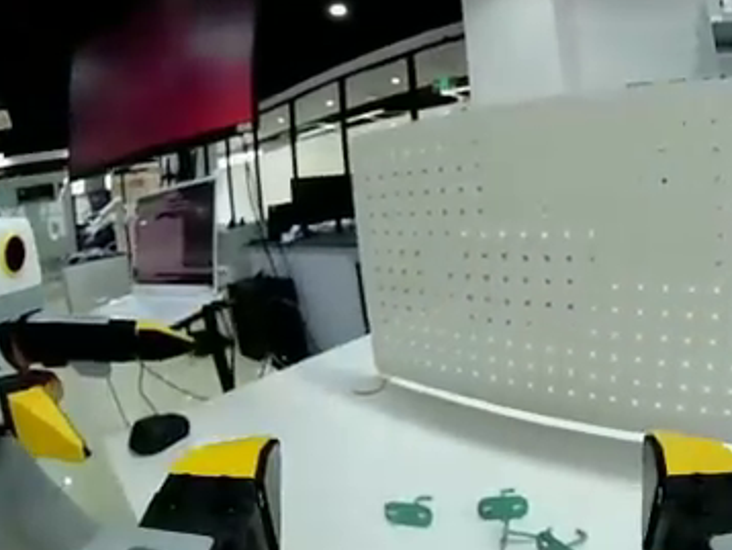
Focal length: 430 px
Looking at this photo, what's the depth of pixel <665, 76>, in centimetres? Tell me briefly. The distance between the lens and pixel <665, 76> is 198.1 centimetres.
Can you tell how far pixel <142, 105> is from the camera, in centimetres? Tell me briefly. Along the camera's viewing axis, pixel <142, 105> is 76.8 centimetres out.
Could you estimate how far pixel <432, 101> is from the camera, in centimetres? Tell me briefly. The distance between the lens and pixel <432, 101> is 381.0 centimetres.
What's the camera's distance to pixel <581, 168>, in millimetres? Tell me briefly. The depth of pixel <581, 168> is 369 millimetres.
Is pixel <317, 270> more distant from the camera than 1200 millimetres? yes
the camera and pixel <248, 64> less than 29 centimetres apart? no
